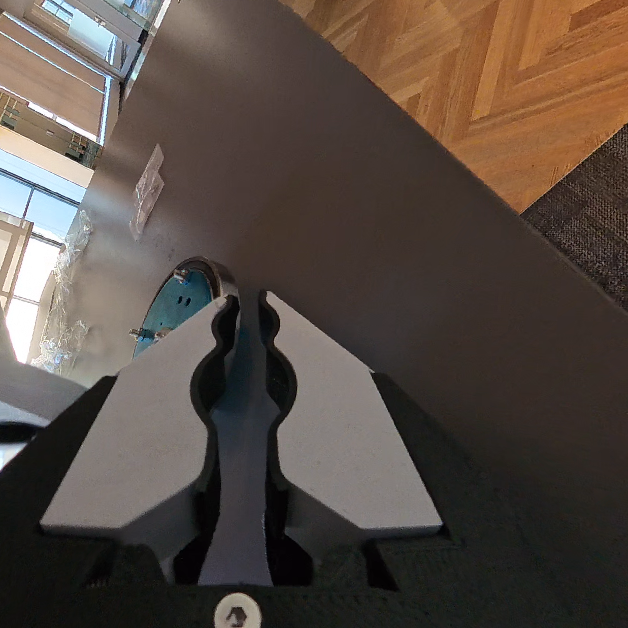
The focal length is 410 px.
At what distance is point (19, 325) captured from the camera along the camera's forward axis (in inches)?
155.22

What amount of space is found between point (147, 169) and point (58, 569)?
0.435 metres

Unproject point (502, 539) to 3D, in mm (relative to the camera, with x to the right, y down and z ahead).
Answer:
(28, 35, 66)

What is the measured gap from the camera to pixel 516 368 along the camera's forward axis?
102mm

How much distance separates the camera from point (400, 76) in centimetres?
208.7

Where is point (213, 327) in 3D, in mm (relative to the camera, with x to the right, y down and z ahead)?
(-29, 4, 111)

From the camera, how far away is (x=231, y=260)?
219mm

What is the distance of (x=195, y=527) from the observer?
0.069 metres

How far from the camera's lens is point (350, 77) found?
0.627 ft

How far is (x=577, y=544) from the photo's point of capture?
0.083 meters

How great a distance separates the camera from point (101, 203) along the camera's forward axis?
1.880ft

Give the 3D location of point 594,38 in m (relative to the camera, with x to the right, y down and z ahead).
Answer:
(0.830, -0.837, 1.458)

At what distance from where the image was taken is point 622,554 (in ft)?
0.259

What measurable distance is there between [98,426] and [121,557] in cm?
2.9

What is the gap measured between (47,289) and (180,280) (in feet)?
2.629
